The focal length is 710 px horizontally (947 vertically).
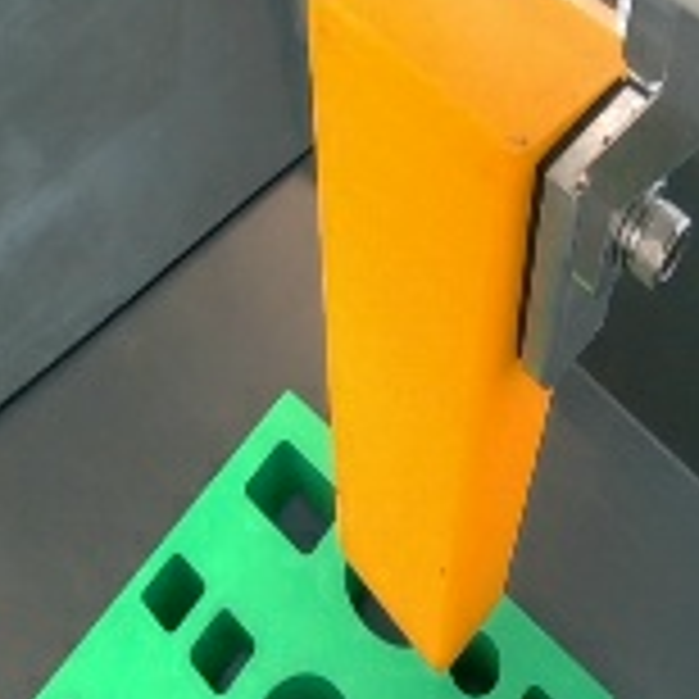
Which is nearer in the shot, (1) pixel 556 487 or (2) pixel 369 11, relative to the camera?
(2) pixel 369 11

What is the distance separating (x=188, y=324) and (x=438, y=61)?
1.484 ft

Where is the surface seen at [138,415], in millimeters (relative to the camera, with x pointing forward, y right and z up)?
(507, -146, -35)

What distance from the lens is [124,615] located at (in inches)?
15.26

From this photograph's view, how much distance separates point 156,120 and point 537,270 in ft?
1.661

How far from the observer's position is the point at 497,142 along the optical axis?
0.330 feet

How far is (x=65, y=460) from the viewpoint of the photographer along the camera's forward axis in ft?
1.625

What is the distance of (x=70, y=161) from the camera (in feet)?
1.779

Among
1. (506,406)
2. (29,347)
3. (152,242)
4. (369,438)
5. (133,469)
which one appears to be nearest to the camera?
(506,406)

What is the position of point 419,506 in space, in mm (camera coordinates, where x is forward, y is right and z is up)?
(167, 17, -28)

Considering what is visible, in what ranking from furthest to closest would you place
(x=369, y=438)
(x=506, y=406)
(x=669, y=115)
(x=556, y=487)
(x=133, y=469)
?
(x=133, y=469)
(x=556, y=487)
(x=369, y=438)
(x=506, y=406)
(x=669, y=115)

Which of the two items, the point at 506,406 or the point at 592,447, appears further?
the point at 592,447

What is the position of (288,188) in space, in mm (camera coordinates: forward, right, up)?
(599, -50, 100)

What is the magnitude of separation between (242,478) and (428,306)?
0.306 m

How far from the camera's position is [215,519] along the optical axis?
40.9cm

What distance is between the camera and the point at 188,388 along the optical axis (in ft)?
1.687

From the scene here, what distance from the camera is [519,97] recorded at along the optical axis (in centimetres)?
10.4

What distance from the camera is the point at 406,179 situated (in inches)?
4.74

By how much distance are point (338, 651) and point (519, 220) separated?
0.292 metres

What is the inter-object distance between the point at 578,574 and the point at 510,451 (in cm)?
29.7

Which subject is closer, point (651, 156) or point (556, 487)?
point (651, 156)

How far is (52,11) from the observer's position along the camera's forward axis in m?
0.540
